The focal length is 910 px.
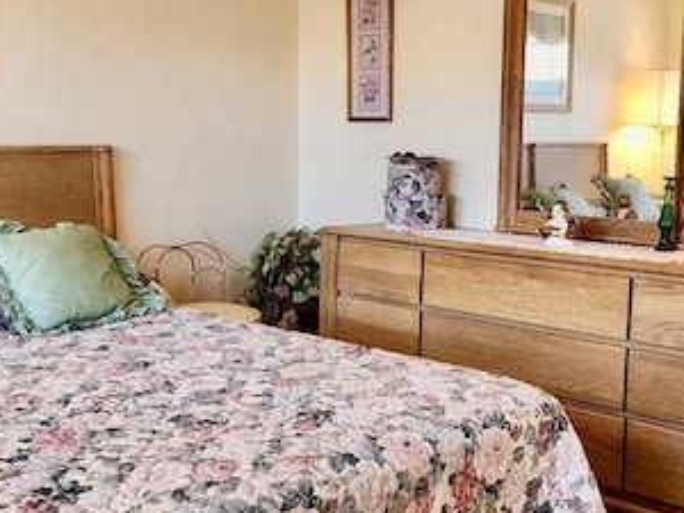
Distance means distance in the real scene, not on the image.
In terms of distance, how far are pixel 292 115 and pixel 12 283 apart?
175cm

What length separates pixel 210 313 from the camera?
3137mm

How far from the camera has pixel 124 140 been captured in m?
3.57

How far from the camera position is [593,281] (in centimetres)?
268

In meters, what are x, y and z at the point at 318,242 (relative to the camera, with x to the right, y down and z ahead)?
(-0.09, -0.06, 3.87)

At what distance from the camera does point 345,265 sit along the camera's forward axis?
3.41 metres

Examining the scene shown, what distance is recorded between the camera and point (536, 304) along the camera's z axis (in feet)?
9.25

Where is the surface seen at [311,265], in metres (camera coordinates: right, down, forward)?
(-0.12, 0.04, 3.86)

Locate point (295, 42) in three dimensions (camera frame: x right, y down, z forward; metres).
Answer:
(-0.20, -0.97, 4.13)

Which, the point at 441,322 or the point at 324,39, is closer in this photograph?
the point at 441,322

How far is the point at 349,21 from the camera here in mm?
3914

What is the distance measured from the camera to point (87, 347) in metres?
2.53

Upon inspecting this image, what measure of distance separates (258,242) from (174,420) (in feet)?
7.29

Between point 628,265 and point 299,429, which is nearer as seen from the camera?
point 299,429

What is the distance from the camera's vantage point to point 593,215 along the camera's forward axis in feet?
10.2

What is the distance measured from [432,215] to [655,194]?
89 centimetres

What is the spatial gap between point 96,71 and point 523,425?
2.23 metres

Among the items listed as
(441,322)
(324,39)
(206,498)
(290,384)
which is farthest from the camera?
(324,39)

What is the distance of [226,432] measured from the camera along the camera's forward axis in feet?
5.96

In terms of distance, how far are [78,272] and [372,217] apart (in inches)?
58.0

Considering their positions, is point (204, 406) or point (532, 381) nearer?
point (204, 406)

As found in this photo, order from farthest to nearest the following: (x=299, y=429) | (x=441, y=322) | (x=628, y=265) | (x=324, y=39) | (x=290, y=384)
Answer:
(x=324, y=39) > (x=441, y=322) > (x=628, y=265) > (x=290, y=384) > (x=299, y=429)

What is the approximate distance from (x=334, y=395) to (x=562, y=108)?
64.4 inches
